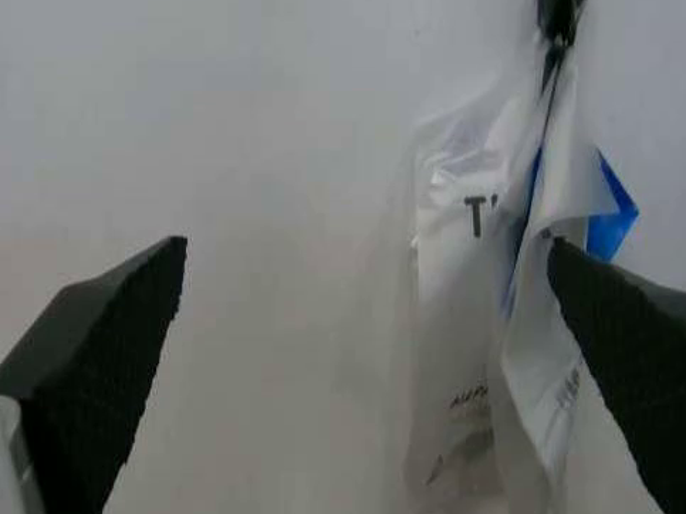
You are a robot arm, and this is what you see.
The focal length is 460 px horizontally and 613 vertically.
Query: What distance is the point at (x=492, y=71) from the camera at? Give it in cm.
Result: 45.3
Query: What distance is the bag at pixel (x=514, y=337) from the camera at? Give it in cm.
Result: 44.2
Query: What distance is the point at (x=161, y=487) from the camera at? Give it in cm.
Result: 49.9
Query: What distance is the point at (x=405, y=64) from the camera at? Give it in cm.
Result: 43.8
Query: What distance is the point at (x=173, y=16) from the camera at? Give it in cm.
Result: 39.6
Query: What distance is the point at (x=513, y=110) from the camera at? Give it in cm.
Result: 43.1
